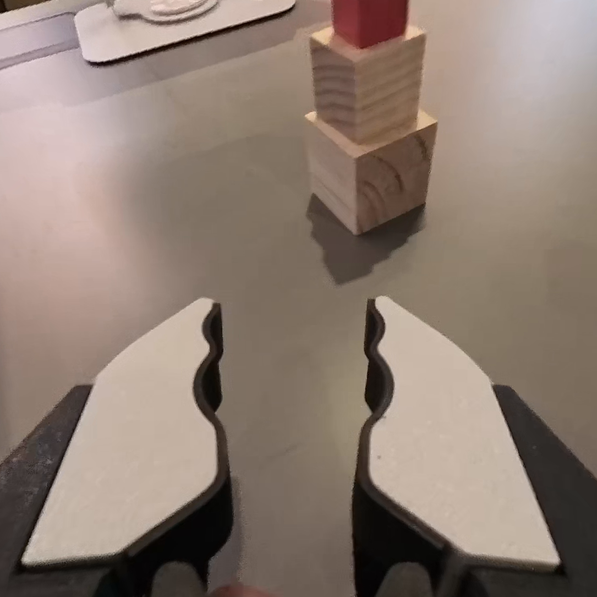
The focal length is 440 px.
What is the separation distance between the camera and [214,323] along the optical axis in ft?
0.393

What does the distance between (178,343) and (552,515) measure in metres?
0.080

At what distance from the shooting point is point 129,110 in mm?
390

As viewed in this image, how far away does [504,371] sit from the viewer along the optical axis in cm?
19.2

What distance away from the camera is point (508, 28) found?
0.405 metres

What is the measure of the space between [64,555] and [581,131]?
1.160ft

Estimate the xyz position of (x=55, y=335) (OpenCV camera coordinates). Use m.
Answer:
(-0.129, 0.022, 0.234)

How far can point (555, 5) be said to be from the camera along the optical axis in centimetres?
42.3

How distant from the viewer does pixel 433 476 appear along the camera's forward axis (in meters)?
0.070

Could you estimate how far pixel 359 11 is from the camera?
196 millimetres

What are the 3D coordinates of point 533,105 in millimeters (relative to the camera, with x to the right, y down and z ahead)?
(165, -132, 324)

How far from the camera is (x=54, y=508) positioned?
6.5 centimetres

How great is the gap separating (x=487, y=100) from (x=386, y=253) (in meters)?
0.172

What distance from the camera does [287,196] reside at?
0.290 meters

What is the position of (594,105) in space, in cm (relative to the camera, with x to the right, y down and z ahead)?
(20.2, -12.9, 31.5)
